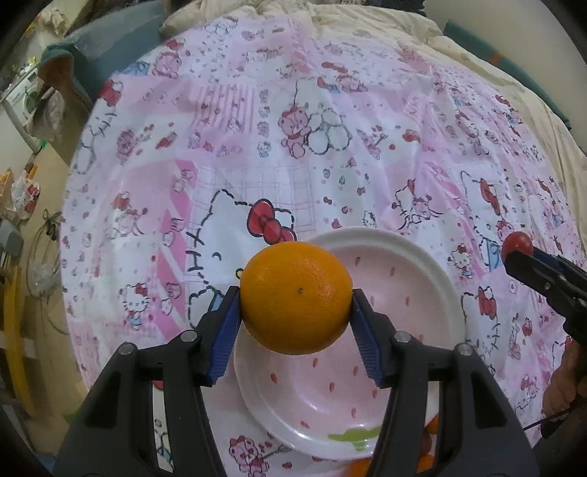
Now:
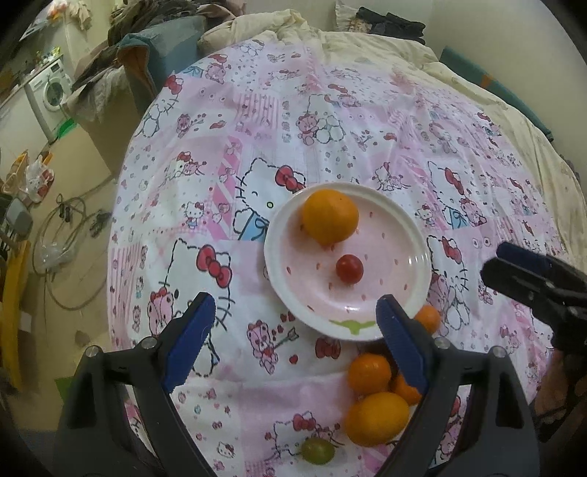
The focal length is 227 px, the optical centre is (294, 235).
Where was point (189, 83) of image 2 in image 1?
[130, 86]
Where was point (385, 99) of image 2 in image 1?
[396, 81]
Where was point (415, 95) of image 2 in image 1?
[432, 76]
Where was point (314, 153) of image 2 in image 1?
[305, 171]
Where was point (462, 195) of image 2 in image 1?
[499, 216]
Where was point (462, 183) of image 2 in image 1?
[498, 198]
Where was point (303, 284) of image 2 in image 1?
[295, 391]
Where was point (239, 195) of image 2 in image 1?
[193, 265]
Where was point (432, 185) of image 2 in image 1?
[468, 208]
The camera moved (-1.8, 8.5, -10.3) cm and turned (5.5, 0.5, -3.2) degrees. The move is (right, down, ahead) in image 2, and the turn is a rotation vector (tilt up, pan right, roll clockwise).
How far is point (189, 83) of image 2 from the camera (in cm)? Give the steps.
Same point in image 1: (130, 86)
Lens distortion: too large to triangulate
Depth ~ 30.9 cm
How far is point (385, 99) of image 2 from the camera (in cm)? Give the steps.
Same point in image 1: (396, 81)
Lens distortion: too large to triangulate
Depth ~ 43.5 cm
